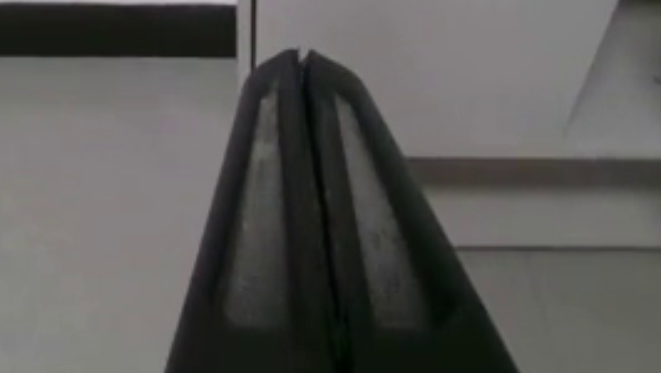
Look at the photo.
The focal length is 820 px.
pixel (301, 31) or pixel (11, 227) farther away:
pixel (11, 227)
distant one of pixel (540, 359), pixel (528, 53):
pixel (540, 359)
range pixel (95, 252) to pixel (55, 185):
81 millimetres
